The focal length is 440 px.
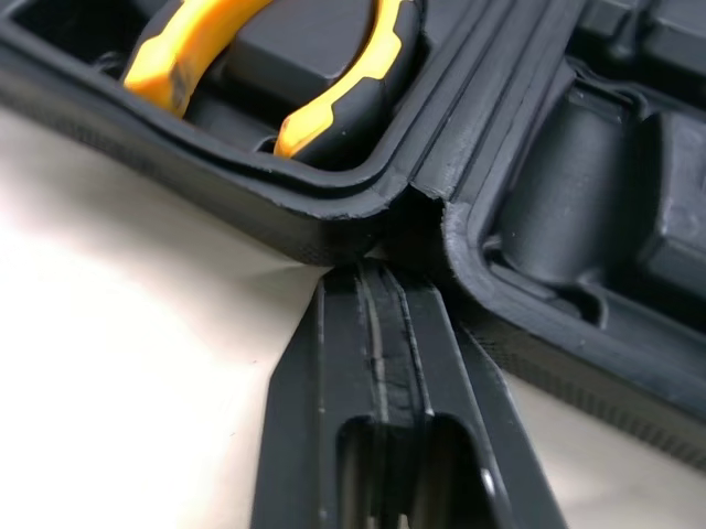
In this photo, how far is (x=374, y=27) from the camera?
0.10 m

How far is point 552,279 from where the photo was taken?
0.289 ft

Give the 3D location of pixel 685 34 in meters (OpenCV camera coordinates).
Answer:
(0.090, -0.062, 0.117)

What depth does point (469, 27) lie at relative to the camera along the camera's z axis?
0.332 ft

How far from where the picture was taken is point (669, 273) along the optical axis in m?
0.08

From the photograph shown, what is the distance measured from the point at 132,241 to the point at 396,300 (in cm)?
7.2

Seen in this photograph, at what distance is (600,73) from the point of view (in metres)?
0.12

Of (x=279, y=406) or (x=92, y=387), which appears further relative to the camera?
(x=92, y=387)

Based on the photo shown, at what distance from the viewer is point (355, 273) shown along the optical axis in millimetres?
75

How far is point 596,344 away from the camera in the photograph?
0.07 meters

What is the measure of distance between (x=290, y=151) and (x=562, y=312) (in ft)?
0.18

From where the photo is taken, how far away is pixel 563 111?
11.7cm

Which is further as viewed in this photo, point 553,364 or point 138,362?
point 138,362

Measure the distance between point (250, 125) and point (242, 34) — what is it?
0.067 feet

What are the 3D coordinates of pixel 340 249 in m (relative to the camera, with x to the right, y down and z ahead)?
(-0.002, -0.003, 0.080)

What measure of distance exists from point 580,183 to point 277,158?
76 mm

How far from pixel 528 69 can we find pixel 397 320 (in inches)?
2.70

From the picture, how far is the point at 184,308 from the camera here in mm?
99

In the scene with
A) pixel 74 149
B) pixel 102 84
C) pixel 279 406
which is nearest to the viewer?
pixel 279 406

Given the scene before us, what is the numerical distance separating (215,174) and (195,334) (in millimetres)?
39

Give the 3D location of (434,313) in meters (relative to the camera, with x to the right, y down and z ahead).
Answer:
(0.012, 0.008, 0.066)

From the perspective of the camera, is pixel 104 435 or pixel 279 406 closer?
pixel 279 406

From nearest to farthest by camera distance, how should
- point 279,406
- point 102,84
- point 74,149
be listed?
1. point 279,406
2. point 102,84
3. point 74,149
